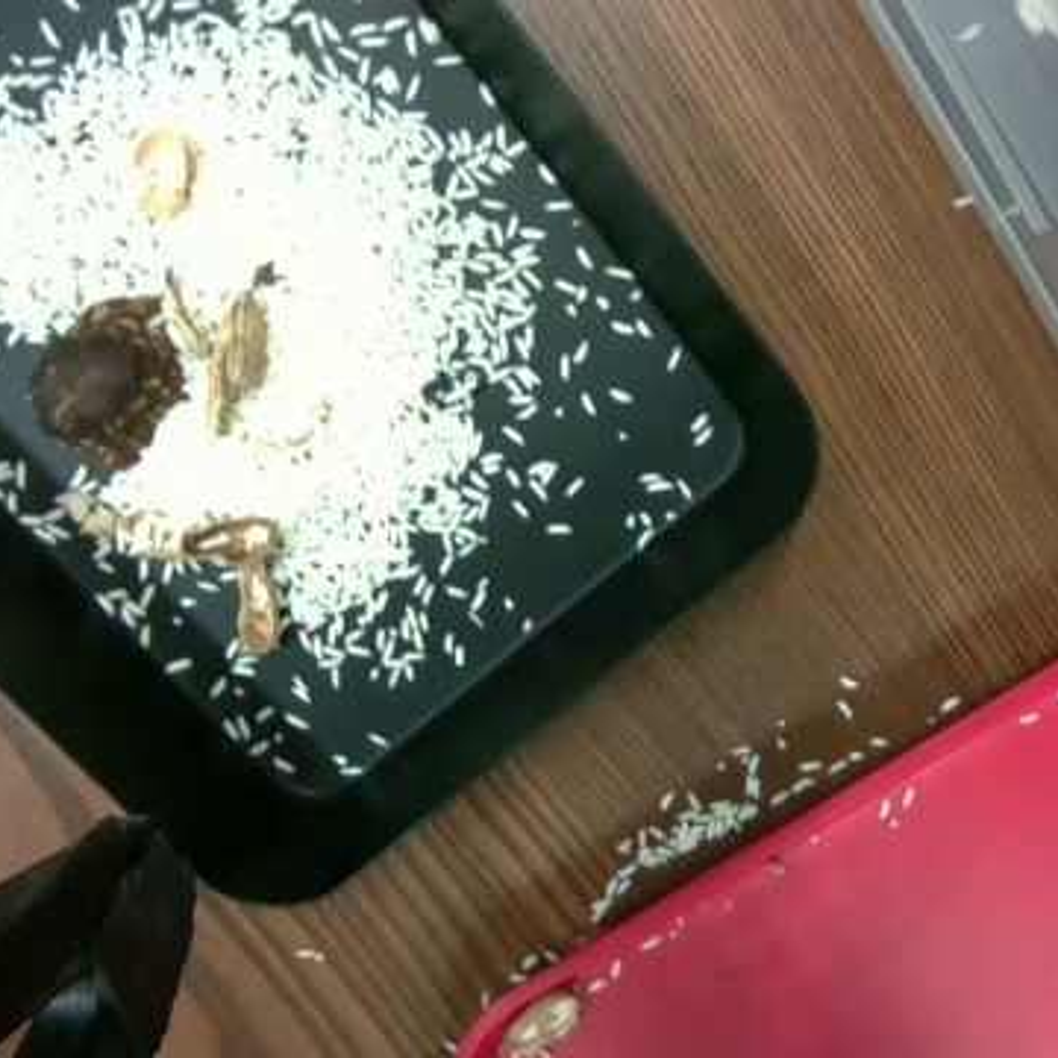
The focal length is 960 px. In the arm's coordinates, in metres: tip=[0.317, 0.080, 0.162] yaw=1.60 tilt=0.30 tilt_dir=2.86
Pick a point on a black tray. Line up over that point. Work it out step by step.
Black tray: at (715, 545)
Going straight down, the gripper lands at: (583, 548)
Error right in the picture ≈ 0.036 m
Error up in the picture ≈ 0.001 m
Picture right, in the arm's axes = (cos(yaw), sin(yaw)) = (cos(1.60), sin(1.60)) = (-0.029, 1.000)
Picture up, in the arm's axes = (-sin(yaw), cos(yaw)) = (-1.000, -0.029)
Move = error right · picture right + error up · picture up = 0.036 · (-0.029, 1.000) + 0.001 · (-1.000, -0.029) = (-0.002, 0.036) m
New position = tip + move = (0.317, 0.080) + (-0.002, 0.036) = (0.315, 0.116) m
Length of the move = √((-0.002)² + 0.036²) = 0.036 m
Already lined up (within 0.02 m)? 0.036 ≥ 0.02, so no
